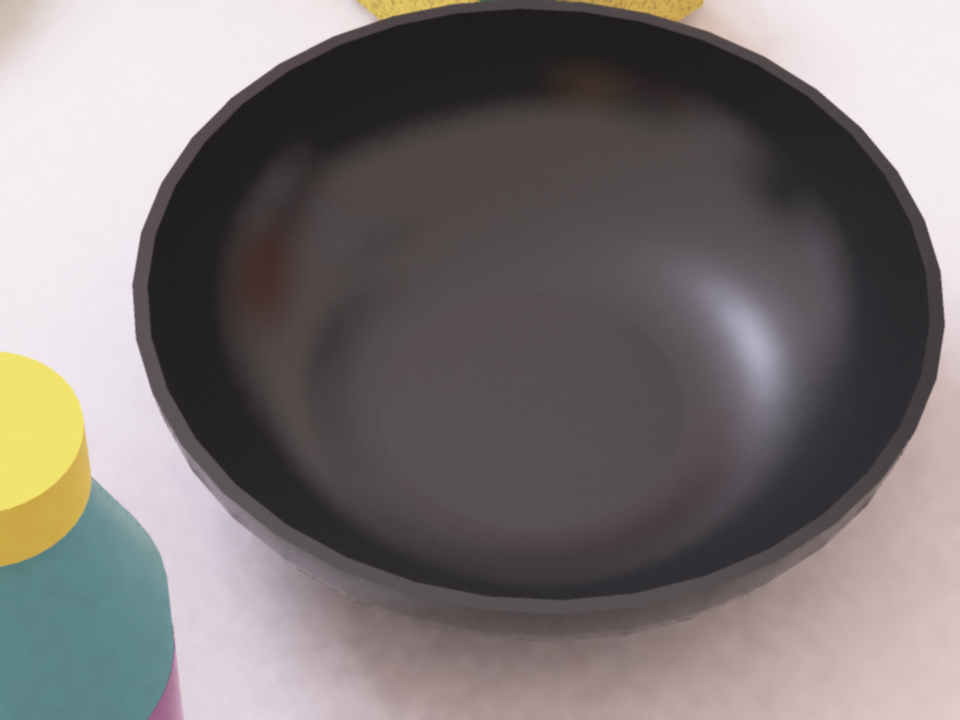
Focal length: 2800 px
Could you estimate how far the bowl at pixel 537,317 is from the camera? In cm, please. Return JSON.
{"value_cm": 60.1}
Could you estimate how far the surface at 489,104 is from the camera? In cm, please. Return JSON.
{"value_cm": 61.3}
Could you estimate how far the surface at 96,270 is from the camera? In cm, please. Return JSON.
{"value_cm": 61.2}
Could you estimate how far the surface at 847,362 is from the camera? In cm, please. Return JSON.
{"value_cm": 57.6}
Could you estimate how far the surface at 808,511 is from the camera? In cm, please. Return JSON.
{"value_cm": 55.0}
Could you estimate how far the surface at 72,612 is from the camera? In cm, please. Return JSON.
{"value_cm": 41.6}
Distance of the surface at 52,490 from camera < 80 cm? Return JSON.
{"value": true}
